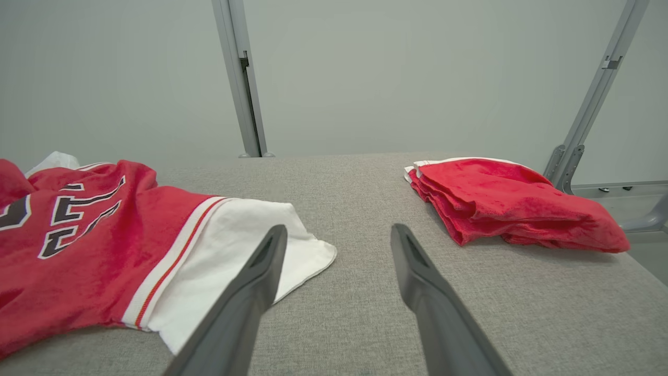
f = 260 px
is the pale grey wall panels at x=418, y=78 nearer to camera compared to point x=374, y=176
no
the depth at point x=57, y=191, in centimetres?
21.9 centimetres
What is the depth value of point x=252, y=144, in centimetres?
76.2 centimetres
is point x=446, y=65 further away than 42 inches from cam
no
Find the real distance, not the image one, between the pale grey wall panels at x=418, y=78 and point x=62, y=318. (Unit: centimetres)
79.4 centimetres
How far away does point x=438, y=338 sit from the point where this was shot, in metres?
0.066 metres
